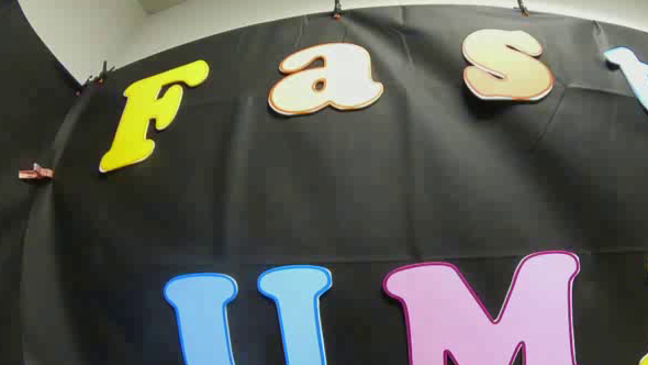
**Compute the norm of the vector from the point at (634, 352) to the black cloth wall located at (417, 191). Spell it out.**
Fifty-five centimetres

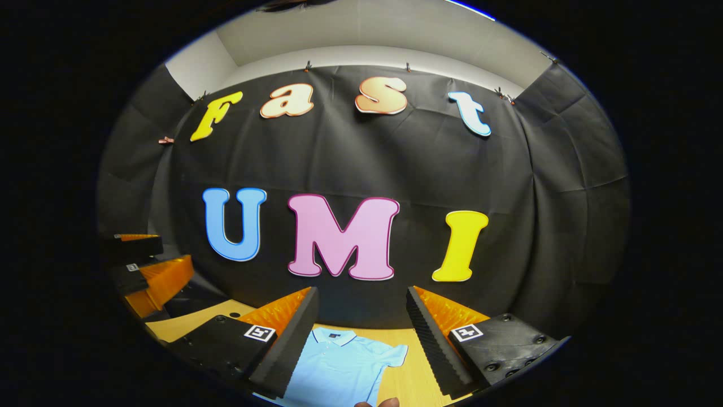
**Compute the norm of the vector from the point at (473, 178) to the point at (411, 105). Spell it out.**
Forty centimetres

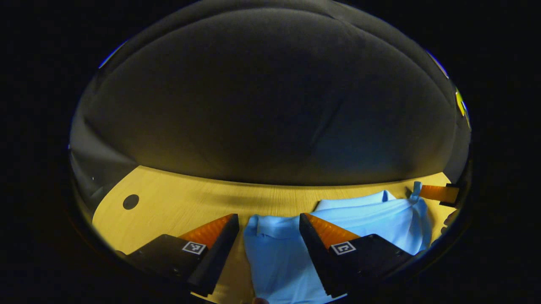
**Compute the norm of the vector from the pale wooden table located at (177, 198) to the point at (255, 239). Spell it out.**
Sixteen centimetres

